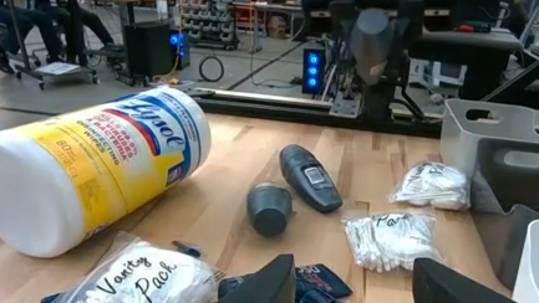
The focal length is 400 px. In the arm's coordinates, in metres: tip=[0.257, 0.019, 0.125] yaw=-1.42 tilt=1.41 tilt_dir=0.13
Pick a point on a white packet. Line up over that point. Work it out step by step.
White packet: at (131, 287)
Where the gripper would land: below the picture
Gap right in the picture ≈ -0.128 m
Gap up in the picture ≈ 0.125 m
Picture right, in the arm's axes = (cos(yaw), sin(yaw)) = (cos(-1.42), sin(-1.42)) = (0.150, -0.989)
Picture up, in the arm's axes = (-sin(yaw), cos(yaw)) = (0.989, 0.150)
Move = gap right × picture right + gap up × picture up = -0.128 × (0.150, -0.989) + 0.125 × (0.989, 0.150) = (0.104, 0.145) m
New position = tip + move = (0.257, 0.019) + (0.104, 0.145) = (0.361, 0.164) m
Length of the move = √(0.104² + 0.145²) = 0.178 m
Lined up before the move (within 0.02 m)? 0.178 ≥ 0.02, so no
